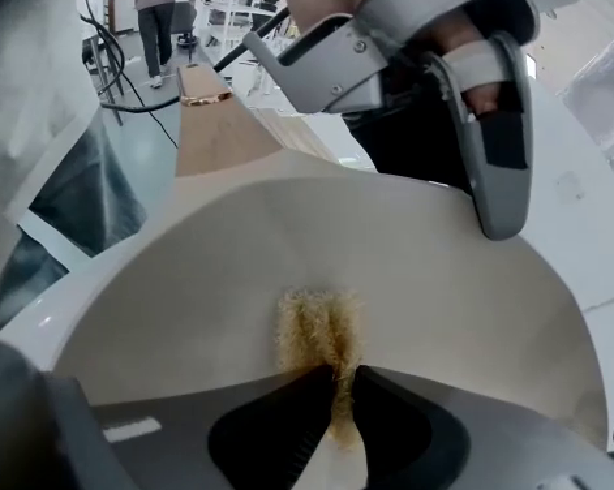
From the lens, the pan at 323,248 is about 4.1 in away.
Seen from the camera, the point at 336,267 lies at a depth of 4.1 in.
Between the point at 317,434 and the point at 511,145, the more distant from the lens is the point at 317,434.
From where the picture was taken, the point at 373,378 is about 3.0 in away.
